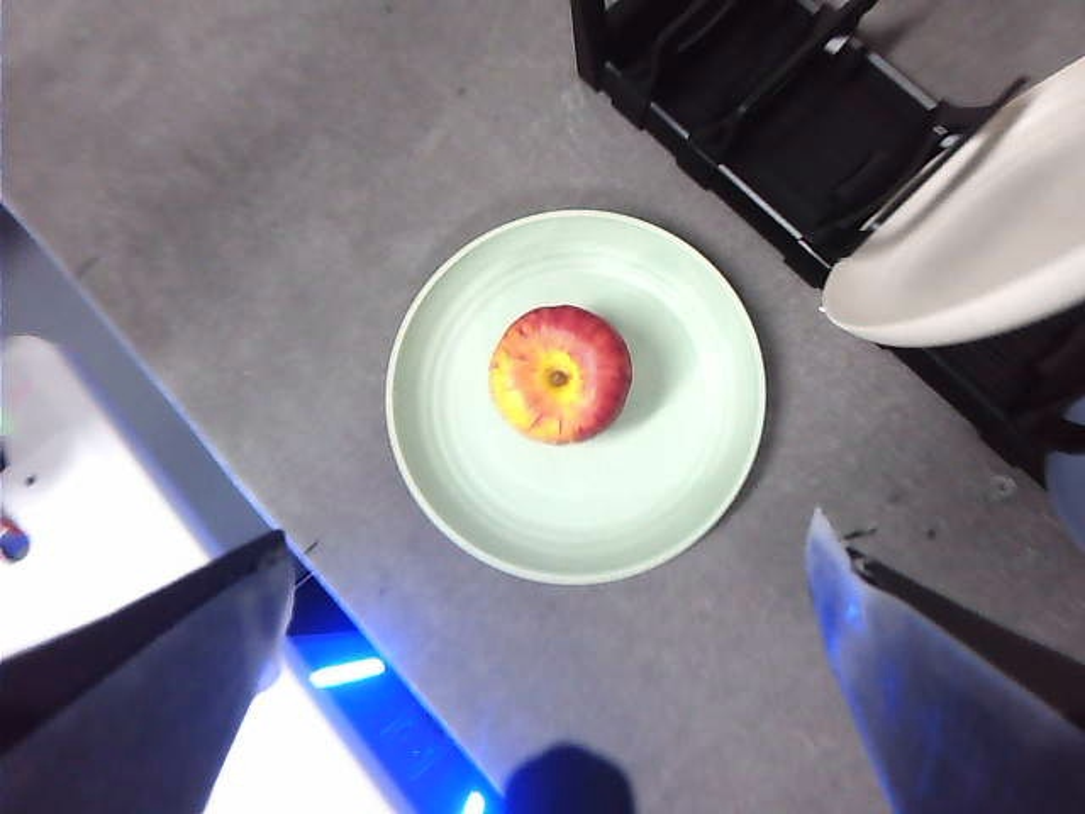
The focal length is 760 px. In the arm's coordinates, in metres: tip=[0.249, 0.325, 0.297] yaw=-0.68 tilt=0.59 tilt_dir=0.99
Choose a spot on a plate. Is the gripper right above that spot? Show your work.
Plate: at (597, 509)
Going straight down, the gripper lands at: (584, 568)
Gap right in the picture ≈ 0.006 m
Gap up in the picture ≈ 0.031 m
Picture right, in the arm's axes = (cos(yaw), sin(yaw)) = (cos(-0.68), sin(-0.68)) = (0.778, -0.629)
Picture up, in the arm's axes = (-sin(yaw), cos(yaw)) = (0.629, 0.778)
Move = gap right × picture right + gap up × picture up = 0.006 × (0.778, -0.629) + 0.031 × (0.629, 0.778) = (0.024, 0.020) m
Target = tip + move = (0.249, 0.325) + (0.024, 0.020) = (0.273, 0.345) m
Distance to move = √(0.024² + 0.020²) = 0.031 m
Lined up (within 0.02 m)? 0.031 ≥ 0.02, so no
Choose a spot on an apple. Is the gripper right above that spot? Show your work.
Apple: at (560, 363)
Going straight down, the gripper lands at: (584, 568)
Gap right in the picture ≈ -0.011 m
Gap up in the picture ≈ 0.094 m
Picture right, in the arm's axes = (cos(yaw), sin(yaw)) = (cos(-0.68), sin(-0.68)) = (0.778, -0.629)
Picture up, in the arm's axes = (-sin(yaw), cos(yaw)) = (0.629, 0.778)
Move = gap right × picture right + gap up × picture up = -0.011 × (0.778, -0.629) + 0.094 × (0.629, 0.778) = (0.051, 0.080) m
Target = tip + move = (0.249, 0.325) + (0.051, 0.080) = (0.300, 0.405) m
Distance to move = √(0.051² + 0.080²) = 0.095 m
Lined up (within 0.02 m)? 0.095 ≥ 0.02, so no
